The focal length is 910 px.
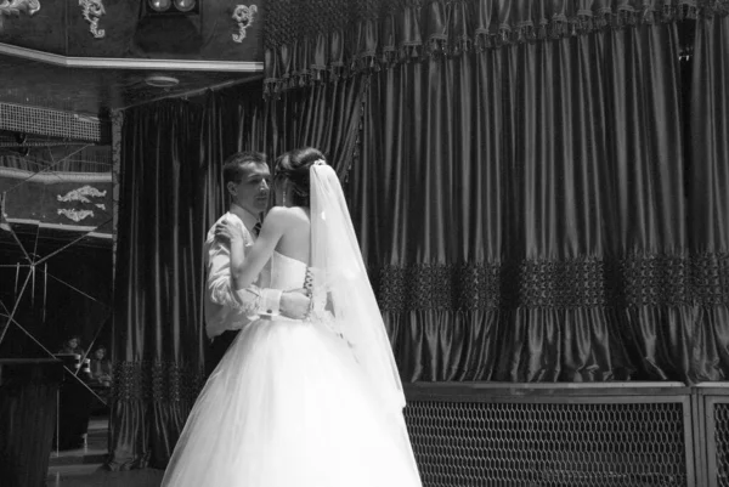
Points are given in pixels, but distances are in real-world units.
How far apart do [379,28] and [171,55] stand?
1269mm

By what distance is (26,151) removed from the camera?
615 centimetres

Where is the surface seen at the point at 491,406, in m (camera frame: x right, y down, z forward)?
(0.59, 0.76, 4.24)

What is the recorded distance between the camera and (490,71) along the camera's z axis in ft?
14.9

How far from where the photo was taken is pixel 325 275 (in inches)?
126

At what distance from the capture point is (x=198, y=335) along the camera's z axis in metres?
5.68

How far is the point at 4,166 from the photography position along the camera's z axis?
6098 mm

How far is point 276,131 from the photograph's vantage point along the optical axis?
5379 millimetres

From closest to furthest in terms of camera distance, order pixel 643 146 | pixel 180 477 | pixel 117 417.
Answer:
pixel 180 477, pixel 643 146, pixel 117 417

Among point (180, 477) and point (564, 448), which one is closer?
point (180, 477)

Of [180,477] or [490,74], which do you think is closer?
[180,477]

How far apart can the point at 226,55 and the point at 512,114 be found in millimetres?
1800

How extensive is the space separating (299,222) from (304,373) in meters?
0.54

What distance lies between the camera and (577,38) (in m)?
4.30

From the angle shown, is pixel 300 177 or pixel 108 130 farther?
pixel 108 130

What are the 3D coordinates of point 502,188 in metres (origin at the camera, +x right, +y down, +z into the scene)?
(0.68, -0.27, 4.45)

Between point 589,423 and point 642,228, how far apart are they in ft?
2.93

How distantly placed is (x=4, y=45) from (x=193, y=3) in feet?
3.47

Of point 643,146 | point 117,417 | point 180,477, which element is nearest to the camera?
point 180,477

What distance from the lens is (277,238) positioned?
3178 mm

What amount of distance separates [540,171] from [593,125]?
324mm

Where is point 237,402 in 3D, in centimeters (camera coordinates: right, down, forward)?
(-43, 53, 305)

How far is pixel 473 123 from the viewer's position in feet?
15.1
